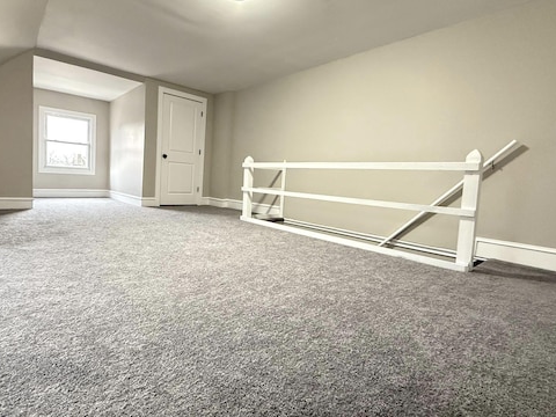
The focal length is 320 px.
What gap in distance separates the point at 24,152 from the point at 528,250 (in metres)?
5.45

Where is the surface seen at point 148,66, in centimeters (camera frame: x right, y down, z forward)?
(-187, -204, 447)

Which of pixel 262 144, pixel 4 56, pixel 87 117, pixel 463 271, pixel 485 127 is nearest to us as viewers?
pixel 463 271

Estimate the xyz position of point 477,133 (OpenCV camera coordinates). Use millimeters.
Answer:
(1703, -642, 2901)

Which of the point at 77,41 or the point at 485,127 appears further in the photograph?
the point at 77,41

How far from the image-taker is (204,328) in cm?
115

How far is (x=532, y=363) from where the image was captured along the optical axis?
1132mm

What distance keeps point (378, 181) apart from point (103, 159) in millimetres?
5823

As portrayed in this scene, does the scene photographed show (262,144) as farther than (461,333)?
Yes

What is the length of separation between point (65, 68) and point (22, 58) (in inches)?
27.1

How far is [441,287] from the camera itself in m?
1.91

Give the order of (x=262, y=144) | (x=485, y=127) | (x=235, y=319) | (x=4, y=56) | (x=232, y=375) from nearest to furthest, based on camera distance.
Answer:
(x=232, y=375)
(x=235, y=319)
(x=485, y=127)
(x=4, y=56)
(x=262, y=144)

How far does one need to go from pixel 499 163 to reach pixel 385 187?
1000mm

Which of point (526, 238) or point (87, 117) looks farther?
point (87, 117)

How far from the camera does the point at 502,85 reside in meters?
2.77

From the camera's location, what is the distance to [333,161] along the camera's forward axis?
3967 millimetres

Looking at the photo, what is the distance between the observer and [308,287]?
1.71 metres

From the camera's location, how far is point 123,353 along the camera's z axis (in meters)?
0.94

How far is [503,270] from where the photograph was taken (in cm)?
243

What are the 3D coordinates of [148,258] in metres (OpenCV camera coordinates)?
(-0.85, 0.33, 2.03)

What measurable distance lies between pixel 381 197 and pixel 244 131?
272cm

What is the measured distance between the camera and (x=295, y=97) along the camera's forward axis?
14.7ft

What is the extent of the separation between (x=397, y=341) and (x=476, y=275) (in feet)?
4.55
